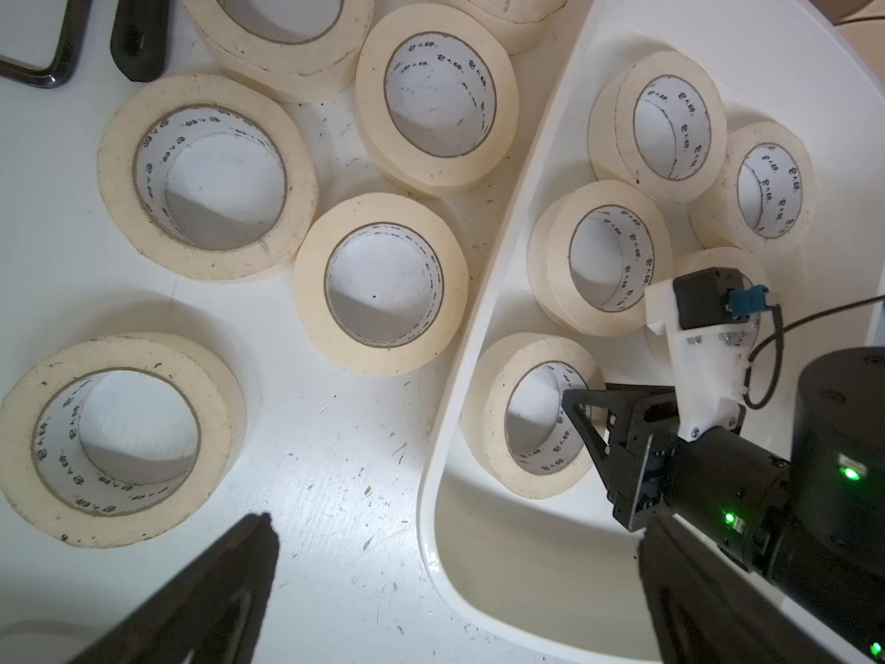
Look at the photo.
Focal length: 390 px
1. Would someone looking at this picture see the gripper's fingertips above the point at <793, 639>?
Yes.
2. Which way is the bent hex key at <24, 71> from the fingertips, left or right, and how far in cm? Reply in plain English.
Maybe 25.6 centimetres to the left.
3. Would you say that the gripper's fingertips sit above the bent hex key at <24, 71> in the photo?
No.
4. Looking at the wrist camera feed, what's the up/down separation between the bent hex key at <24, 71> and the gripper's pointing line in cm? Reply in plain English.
About 10.4 centimetres up.
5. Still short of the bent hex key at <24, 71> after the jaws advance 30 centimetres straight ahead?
no
